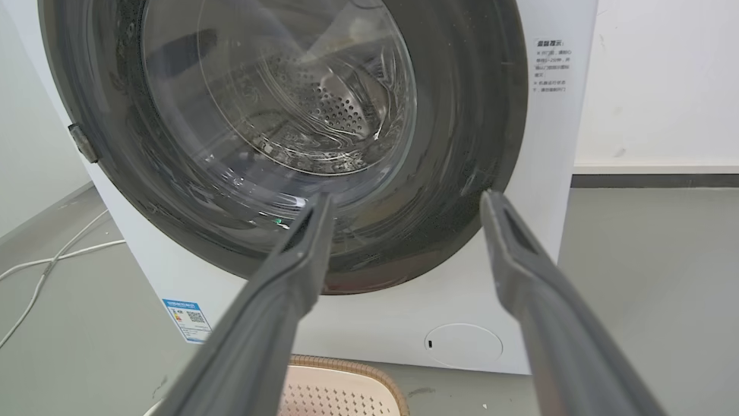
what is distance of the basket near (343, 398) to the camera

The distance between the lens and the basket near (343, 398) is 54.3 cm.

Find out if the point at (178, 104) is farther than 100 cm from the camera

no

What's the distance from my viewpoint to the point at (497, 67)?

From where the picture was taken, the point at (497, 67) is about 29.1 cm away.

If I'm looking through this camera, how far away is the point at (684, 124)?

The estimated depth of the point at (684, 124) from the camera is 82.9 cm.

